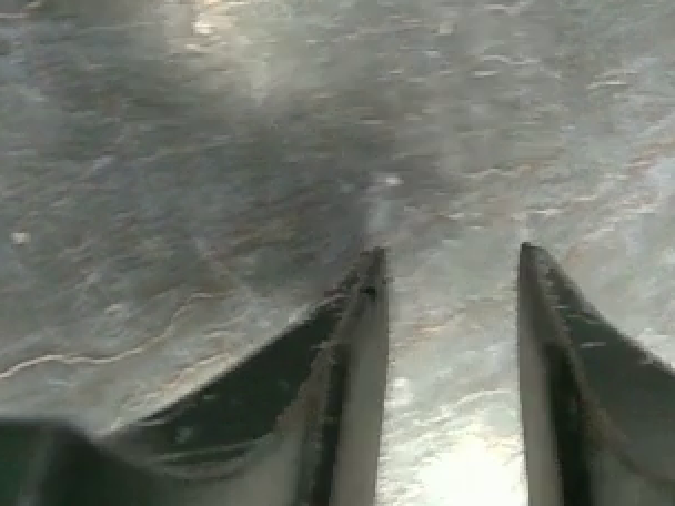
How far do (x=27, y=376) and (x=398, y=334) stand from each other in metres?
0.06

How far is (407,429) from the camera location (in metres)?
0.17

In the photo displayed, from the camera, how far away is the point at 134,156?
131mm

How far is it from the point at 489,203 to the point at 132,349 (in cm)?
6.6

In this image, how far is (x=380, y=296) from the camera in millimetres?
128

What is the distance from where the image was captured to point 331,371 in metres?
0.10

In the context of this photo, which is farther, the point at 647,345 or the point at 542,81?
the point at 647,345

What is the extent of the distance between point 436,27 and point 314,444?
8.6cm

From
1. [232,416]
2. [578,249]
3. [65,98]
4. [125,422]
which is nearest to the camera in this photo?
[232,416]

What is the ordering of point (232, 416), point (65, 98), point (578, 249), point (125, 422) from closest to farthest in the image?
point (232, 416) → point (65, 98) → point (125, 422) → point (578, 249)

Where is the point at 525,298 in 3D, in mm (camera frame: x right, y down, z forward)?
(28, 7, 131)

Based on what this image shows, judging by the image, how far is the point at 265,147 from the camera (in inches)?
5.43

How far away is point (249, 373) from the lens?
0.10 metres

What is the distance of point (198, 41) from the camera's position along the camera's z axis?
5.04 inches

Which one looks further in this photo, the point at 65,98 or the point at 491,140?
the point at 491,140

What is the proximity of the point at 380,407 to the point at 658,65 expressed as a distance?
0.09 meters

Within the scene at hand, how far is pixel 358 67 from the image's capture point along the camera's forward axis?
0.14 meters

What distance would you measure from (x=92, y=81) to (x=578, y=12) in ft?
0.28

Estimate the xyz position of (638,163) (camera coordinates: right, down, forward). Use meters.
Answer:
(0.062, -0.018, 0.172)

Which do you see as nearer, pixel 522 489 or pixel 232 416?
pixel 232 416

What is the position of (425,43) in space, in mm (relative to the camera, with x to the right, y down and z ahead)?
(15, -35, 142)

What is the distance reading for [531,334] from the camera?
119 millimetres

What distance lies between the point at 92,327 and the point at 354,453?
5.5 centimetres
